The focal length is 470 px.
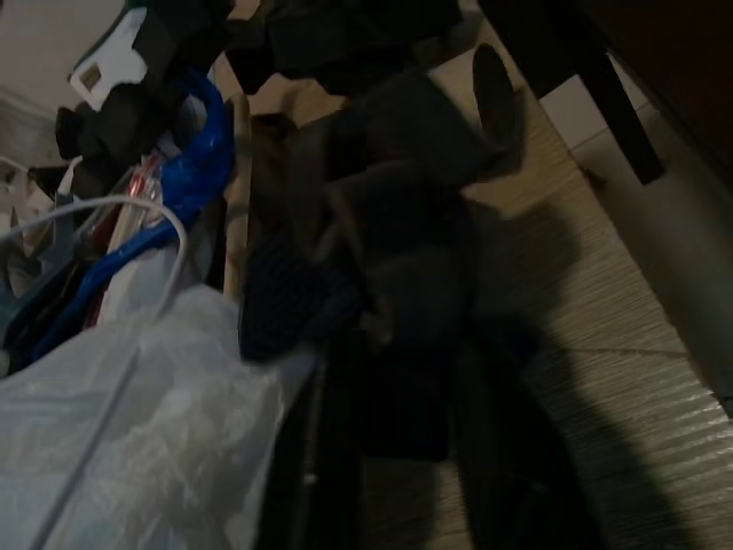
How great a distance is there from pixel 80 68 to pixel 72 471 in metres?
0.24

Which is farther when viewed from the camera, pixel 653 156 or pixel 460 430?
pixel 653 156

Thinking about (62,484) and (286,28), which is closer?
(62,484)

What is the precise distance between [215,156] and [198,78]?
0.111 ft

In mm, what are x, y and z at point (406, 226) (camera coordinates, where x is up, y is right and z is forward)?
(9, 8, 100)

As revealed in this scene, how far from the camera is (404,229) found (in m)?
0.10

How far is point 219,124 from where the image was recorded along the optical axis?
203 mm

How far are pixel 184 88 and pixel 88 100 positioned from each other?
0.09 meters

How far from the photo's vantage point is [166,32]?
18.9 centimetres

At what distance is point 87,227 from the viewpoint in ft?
0.82

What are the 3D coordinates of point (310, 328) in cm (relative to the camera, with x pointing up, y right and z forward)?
(-1.4, -1.3, 10.8)

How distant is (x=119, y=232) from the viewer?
236mm

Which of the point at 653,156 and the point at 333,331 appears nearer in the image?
the point at 333,331

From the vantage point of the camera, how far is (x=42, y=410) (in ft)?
0.43

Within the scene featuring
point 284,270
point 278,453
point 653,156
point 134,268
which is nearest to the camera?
point 278,453

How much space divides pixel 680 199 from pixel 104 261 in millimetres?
925

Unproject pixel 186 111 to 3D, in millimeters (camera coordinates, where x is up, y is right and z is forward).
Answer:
(80, -93, 235)

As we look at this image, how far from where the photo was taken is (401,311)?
94 mm

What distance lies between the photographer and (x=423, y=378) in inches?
3.67

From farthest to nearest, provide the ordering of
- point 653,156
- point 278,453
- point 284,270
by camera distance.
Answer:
point 653,156
point 284,270
point 278,453

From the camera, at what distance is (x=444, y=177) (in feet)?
0.36

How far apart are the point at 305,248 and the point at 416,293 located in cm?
3.1
